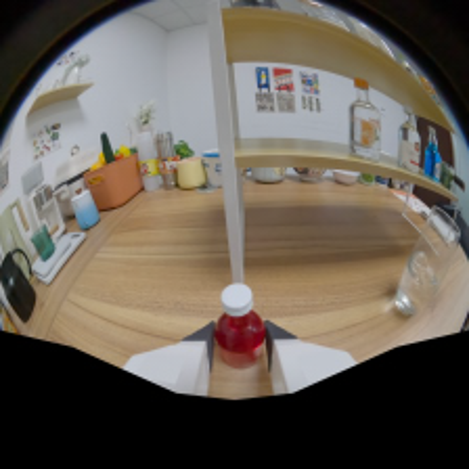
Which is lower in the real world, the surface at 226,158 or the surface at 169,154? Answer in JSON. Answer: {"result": "surface at 169,154"}
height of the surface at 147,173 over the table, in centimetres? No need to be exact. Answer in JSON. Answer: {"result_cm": 7}
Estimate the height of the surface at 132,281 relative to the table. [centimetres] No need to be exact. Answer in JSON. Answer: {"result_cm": 0}
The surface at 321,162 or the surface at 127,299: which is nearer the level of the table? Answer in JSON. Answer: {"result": "surface at 127,299"}
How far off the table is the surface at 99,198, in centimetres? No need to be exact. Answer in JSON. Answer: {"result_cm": 5}
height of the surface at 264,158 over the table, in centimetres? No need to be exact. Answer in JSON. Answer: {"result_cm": 16}
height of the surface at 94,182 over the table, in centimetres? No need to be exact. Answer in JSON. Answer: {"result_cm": 11}
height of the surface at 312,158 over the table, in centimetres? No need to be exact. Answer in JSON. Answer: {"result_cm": 16}
